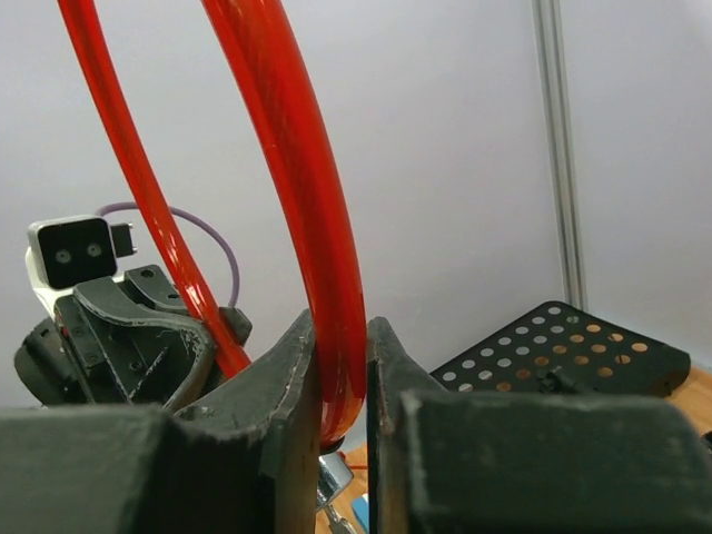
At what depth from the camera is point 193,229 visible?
67.7cm

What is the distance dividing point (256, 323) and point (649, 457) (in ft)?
2.43

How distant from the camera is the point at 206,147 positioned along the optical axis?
0.66 m

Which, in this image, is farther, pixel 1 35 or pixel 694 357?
pixel 694 357

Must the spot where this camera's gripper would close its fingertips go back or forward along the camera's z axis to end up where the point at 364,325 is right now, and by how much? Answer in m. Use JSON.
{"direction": "back", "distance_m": 0.035}

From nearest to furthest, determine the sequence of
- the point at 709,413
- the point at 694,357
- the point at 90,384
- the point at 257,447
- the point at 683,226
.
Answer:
the point at 257,447
the point at 90,384
the point at 709,413
the point at 683,226
the point at 694,357

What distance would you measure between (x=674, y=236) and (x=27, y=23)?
3.041ft

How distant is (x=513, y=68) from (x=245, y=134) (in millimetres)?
469

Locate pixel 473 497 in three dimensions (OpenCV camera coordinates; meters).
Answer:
(0.007, 0.015, 0.030)

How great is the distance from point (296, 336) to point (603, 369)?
2.472 ft

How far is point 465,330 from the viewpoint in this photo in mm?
906

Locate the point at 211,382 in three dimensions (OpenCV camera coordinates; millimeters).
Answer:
(-68, 54, 227)

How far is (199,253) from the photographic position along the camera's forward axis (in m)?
0.69

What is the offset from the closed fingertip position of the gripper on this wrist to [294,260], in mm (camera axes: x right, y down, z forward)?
(-93, -27, 597)

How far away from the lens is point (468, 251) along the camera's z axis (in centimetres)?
86.5

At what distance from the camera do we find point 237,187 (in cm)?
68.7

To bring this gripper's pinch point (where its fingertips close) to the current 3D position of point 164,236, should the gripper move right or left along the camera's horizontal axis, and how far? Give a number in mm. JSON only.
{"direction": "left", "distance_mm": 86}

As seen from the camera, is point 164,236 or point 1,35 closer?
point 164,236

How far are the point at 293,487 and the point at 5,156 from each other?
0.66 m

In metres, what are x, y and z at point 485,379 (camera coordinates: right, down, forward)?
(0.214, 0.186, 0.784)

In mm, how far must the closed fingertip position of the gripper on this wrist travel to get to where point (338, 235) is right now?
54

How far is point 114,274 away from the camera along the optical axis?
0.32 meters

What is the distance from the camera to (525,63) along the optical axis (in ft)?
2.65

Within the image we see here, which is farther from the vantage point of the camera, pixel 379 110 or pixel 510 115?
pixel 510 115

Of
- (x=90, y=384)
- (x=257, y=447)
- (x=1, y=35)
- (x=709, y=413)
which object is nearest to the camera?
(x=257, y=447)

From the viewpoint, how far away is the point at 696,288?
73.0 cm

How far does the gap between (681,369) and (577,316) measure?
191 mm
